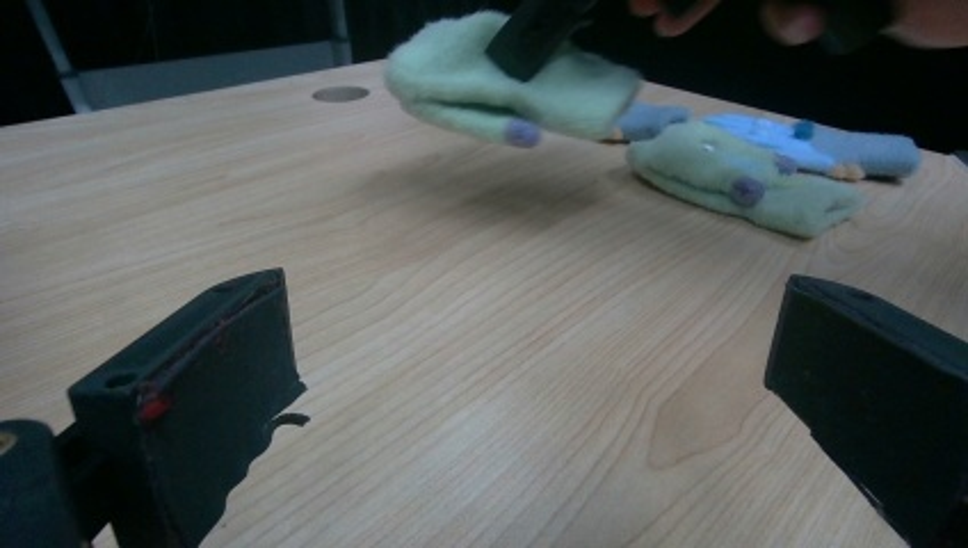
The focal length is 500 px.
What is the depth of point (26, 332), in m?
0.185
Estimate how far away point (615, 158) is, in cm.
33.0
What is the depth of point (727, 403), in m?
0.165
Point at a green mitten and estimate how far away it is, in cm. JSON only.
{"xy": [453, 87], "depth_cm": 22.4}
